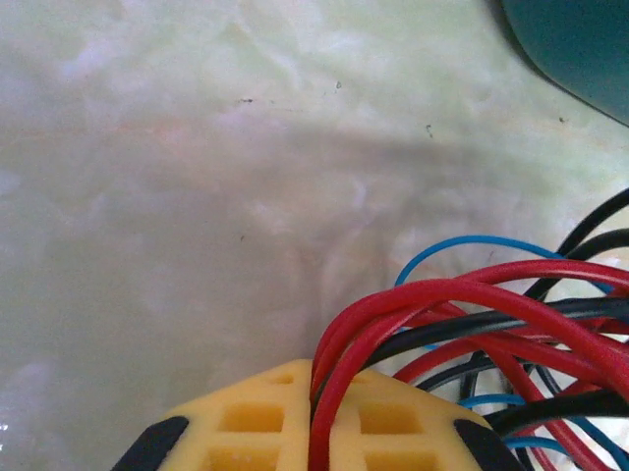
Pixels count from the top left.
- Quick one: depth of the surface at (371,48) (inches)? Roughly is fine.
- 4 inches
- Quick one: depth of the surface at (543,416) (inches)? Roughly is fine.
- 3 inches
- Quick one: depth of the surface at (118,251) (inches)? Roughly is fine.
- 3 inches
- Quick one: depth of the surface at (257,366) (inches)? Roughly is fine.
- 4 inches
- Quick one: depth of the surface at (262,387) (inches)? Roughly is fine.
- 3 inches
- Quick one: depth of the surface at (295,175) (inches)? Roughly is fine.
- 4 inches
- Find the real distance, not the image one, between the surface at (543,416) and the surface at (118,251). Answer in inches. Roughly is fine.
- 3 inches
